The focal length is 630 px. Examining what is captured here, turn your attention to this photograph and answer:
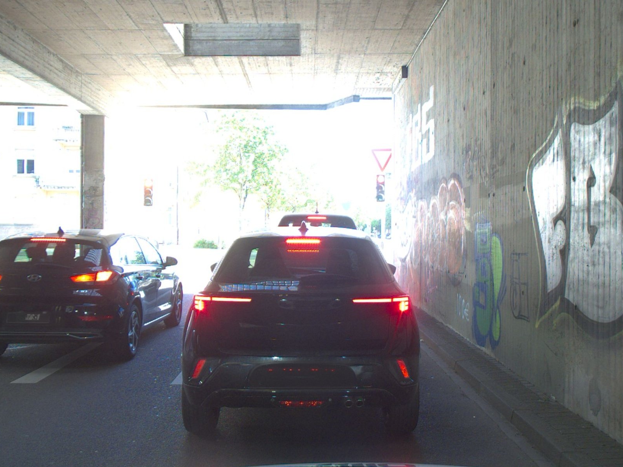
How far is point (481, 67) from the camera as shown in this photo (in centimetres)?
792

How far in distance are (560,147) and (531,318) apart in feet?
5.51

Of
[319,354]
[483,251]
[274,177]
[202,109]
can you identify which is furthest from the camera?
[274,177]

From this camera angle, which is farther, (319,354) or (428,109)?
(428,109)

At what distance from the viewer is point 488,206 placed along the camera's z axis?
757cm

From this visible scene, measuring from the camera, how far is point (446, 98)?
9.92 m

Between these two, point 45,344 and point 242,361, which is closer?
point 242,361

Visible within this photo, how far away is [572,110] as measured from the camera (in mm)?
5179

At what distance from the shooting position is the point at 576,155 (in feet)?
16.9

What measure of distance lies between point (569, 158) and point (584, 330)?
1.37 meters

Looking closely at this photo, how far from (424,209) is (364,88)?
195 inches

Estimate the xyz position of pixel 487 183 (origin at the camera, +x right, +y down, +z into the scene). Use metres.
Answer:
(2.15, -0.58, 7.58)

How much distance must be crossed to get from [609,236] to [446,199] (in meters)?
5.39

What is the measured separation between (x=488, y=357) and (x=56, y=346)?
4716 millimetres

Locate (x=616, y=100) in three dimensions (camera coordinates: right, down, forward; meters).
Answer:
(2.21, -0.91, 4.46)

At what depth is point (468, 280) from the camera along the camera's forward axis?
8.54m

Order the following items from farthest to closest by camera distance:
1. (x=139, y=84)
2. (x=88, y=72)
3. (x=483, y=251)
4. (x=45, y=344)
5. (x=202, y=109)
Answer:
(x=202, y=109) > (x=139, y=84) > (x=88, y=72) > (x=483, y=251) > (x=45, y=344)

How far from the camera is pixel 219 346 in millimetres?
4364

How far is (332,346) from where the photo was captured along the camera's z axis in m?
4.23

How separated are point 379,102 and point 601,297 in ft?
42.0

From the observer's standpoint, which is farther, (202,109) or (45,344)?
(202,109)

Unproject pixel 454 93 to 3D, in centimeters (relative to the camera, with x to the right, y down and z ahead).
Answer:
(215, -201, 938)

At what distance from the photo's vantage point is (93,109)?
47.8ft
